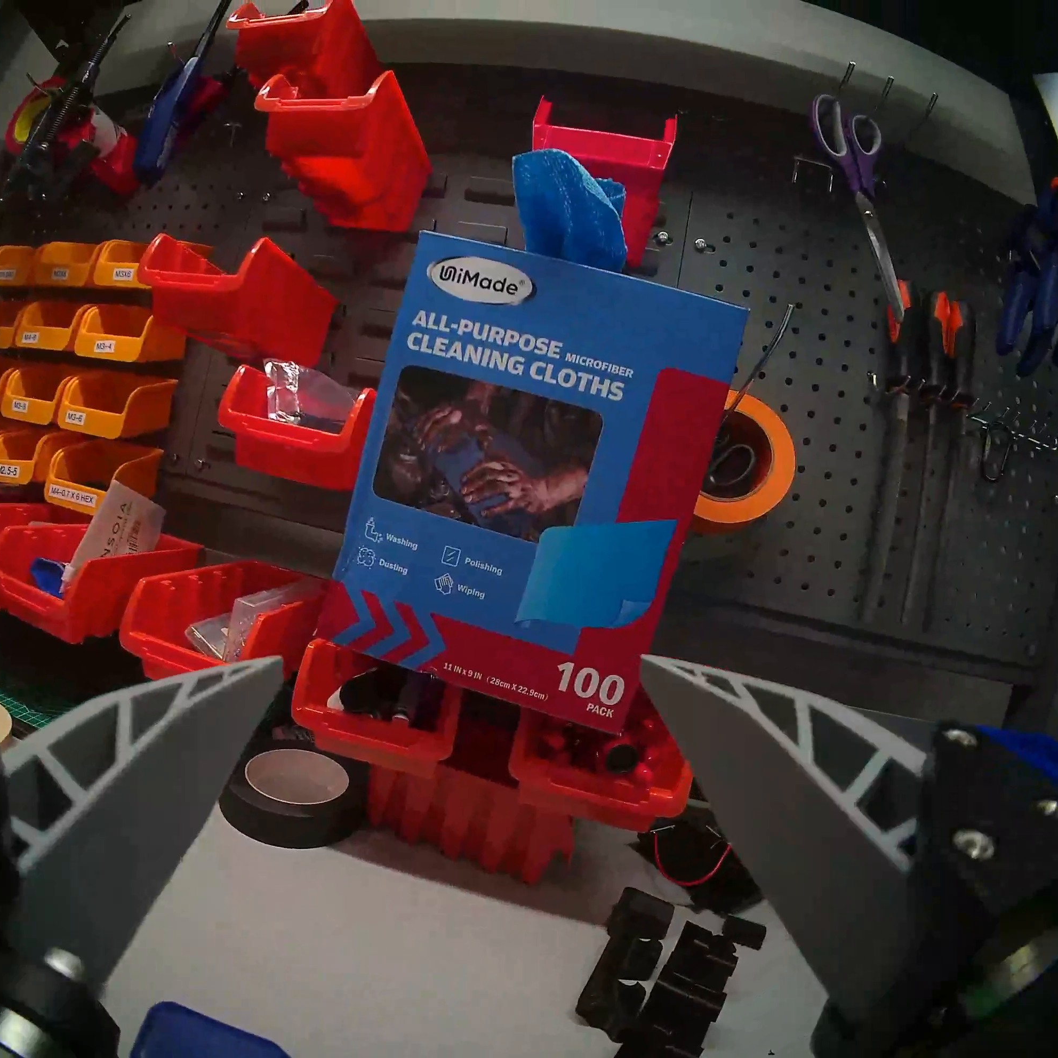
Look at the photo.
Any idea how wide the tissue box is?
Approximately 17.7 cm
